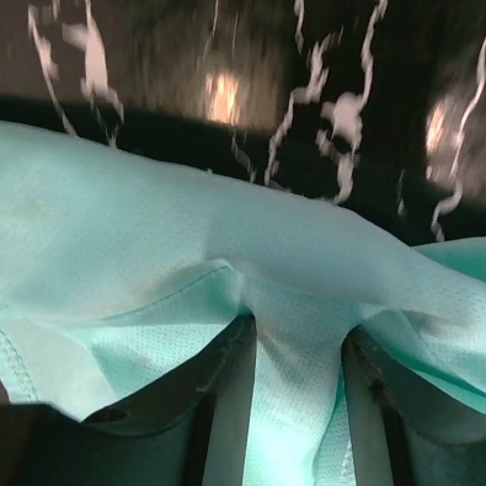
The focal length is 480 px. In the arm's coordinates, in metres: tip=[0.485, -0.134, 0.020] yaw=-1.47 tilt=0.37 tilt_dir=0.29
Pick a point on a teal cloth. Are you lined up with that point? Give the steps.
Teal cloth: pixel (89, 261)
Going straight down, the gripper lands at: (299, 327)
Offset right in the picture ≈ -0.057 m
Offset up in the picture ≈ 0.026 m
Picture right, in the arm's axes = (cos(yaw), sin(yaw)) = (cos(-1.47), sin(-1.47)) = (0.101, -0.995)
Picture up, in the arm's axes = (-sin(yaw), cos(yaw)) = (0.995, 0.101)
Move = offset right × picture right + offset up × picture up = -0.057 × (0.101, -0.995) + 0.026 × (0.995, 0.101) = (0.020, 0.059) m
New position = tip + move = (0.485, -0.134) + (0.020, 0.059) = (0.505, -0.075) m
Distance to move = √(0.020² + 0.059²) = 0.062 m
Lined up (within 0.02 m)? 0.062 ≥ 0.02, so no
